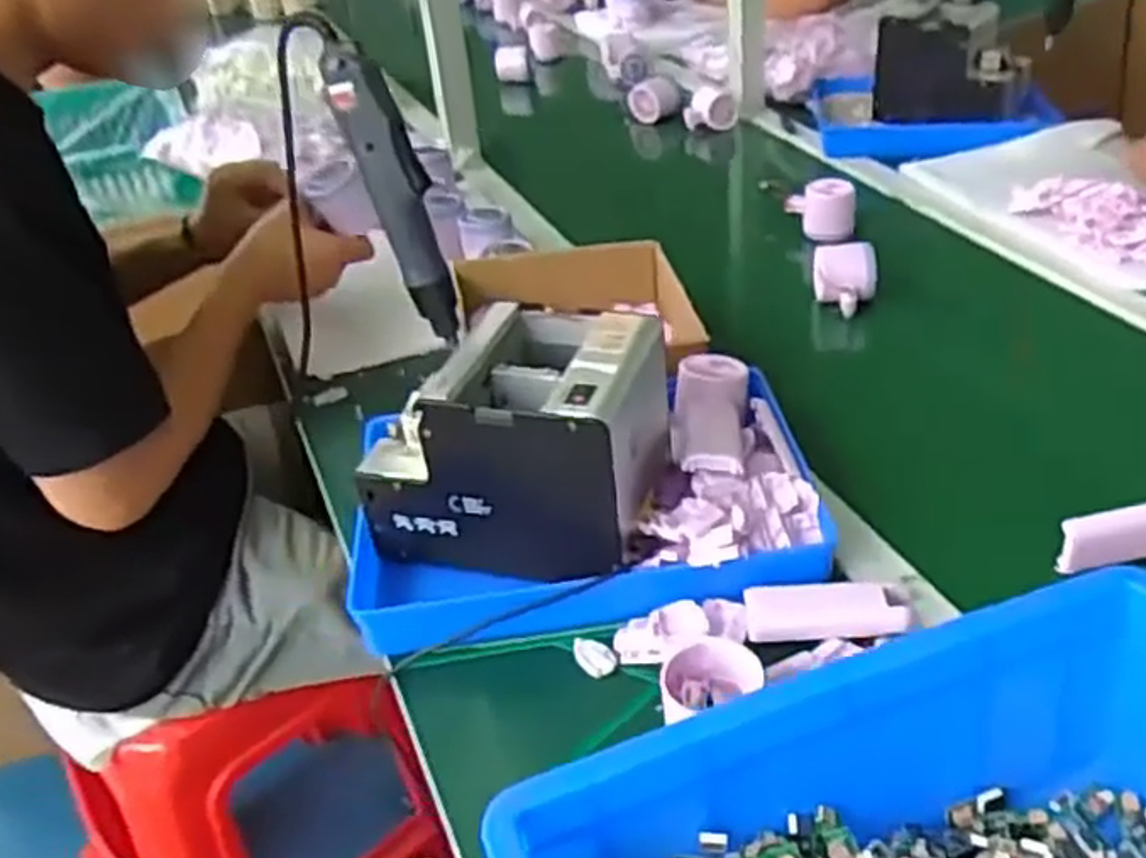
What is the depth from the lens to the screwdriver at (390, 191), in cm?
72.2
